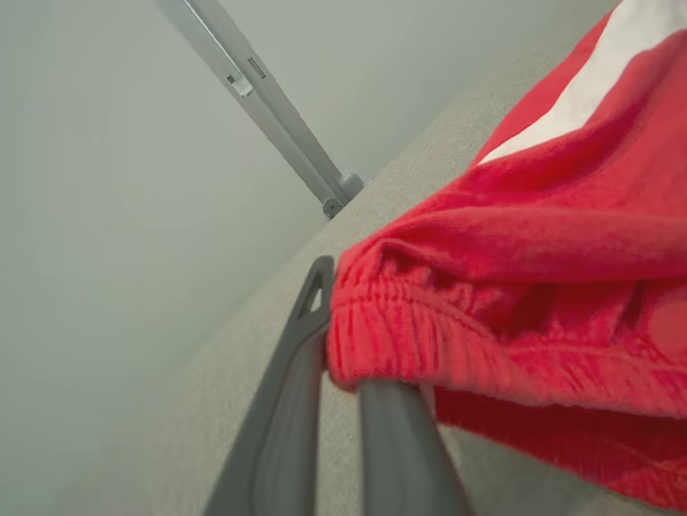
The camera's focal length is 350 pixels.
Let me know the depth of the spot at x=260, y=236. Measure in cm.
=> roughly 62.5 cm
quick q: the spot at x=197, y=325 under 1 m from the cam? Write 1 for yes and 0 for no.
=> 1
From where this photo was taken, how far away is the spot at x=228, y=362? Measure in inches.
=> roughly 11.8 in
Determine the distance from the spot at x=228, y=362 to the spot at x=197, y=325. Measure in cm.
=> roughly 37.0 cm
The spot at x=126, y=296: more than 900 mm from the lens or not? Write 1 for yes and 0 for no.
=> 0
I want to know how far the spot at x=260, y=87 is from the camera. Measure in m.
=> roughly 0.544 m
